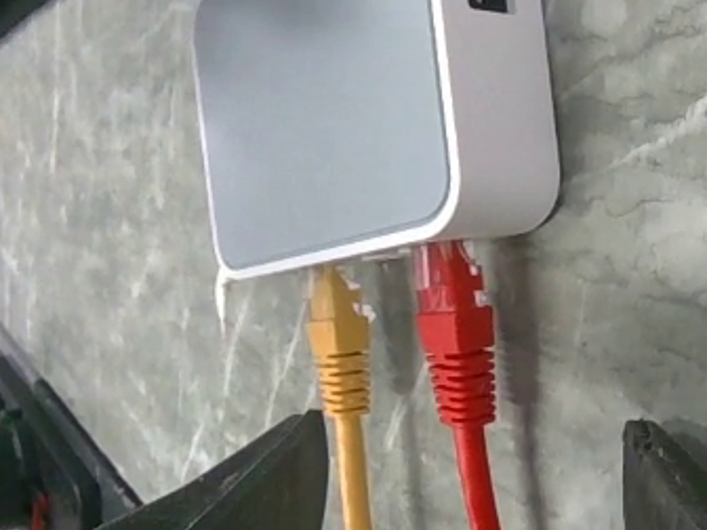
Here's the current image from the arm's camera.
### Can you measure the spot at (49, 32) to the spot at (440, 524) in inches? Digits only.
12.7

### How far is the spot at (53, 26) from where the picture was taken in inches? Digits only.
16.8

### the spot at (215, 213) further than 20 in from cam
No.

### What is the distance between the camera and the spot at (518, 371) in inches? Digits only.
6.8

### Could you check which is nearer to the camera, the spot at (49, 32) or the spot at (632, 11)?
spot at (632, 11)

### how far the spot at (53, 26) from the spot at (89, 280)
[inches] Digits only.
4.3

